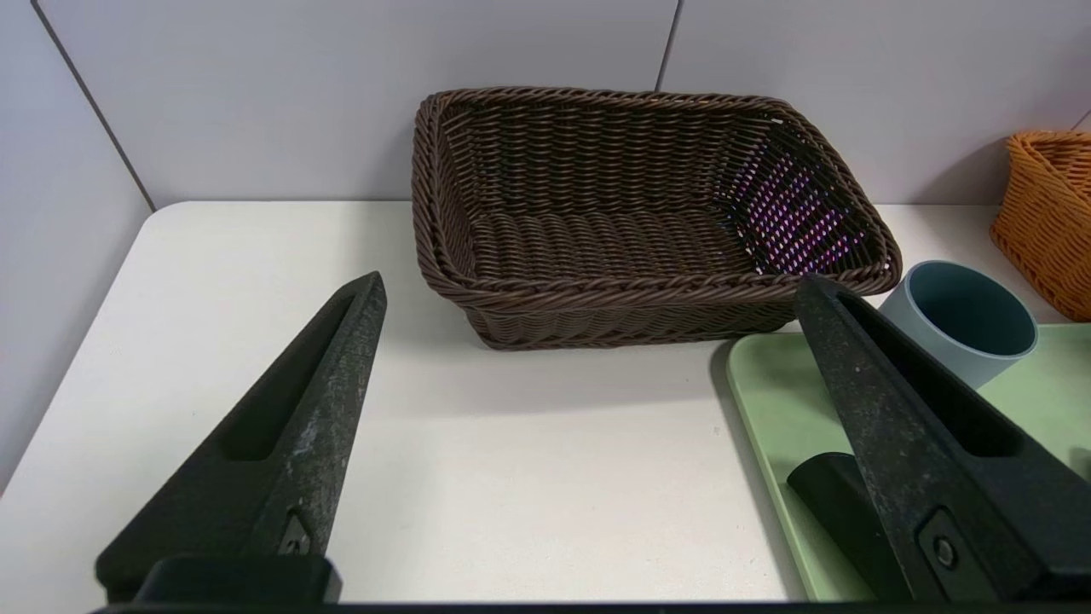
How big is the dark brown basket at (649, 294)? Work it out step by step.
Actual size ≈ 29.9 cm
Opposite edges: (412, 221), (875, 207)
Size in pixels = √((875 − 412)² + (221 − 207)²) = 463 px
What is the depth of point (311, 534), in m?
0.080
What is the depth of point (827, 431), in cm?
36.2
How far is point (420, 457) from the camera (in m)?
0.328
